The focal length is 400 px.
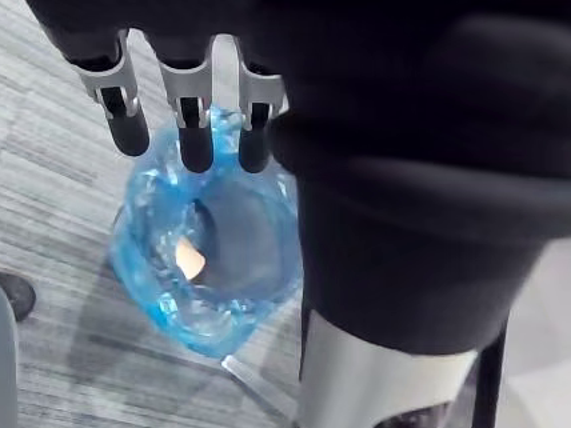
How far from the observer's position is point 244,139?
168mm

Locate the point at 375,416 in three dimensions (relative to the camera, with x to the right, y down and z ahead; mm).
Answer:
(16, 37, 74)

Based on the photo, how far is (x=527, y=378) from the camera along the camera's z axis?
95.6 centimetres

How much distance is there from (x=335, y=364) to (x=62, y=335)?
58.4 centimetres

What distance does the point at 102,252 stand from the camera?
1.911 feet

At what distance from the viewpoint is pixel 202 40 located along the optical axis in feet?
0.386

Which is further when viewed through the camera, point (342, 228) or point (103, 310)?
point (103, 310)

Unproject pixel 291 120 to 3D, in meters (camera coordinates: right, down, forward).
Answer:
(0.001, -0.013, 0.059)

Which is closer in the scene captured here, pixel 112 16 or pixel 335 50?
pixel 335 50

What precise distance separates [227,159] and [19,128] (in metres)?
0.316

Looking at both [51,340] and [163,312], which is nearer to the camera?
[163,312]

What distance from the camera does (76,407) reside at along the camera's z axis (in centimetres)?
54.0

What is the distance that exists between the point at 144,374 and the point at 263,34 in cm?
63.3

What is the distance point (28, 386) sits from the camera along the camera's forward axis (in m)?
0.514

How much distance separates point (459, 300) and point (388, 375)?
0.019 m

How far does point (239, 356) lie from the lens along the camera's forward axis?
0.676 metres

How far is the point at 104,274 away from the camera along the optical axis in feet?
1.906

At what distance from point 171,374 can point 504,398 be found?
0.812m

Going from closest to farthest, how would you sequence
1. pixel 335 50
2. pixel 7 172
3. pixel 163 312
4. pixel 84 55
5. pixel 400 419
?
pixel 335 50 < pixel 400 419 < pixel 84 55 < pixel 163 312 < pixel 7 172

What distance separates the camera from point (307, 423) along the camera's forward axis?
0.270 ft

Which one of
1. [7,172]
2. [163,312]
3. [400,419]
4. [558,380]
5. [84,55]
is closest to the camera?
[400,419]

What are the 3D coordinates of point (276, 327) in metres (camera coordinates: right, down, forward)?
(-0.016, 0.205, 0.723)

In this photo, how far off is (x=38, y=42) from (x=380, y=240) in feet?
2.216
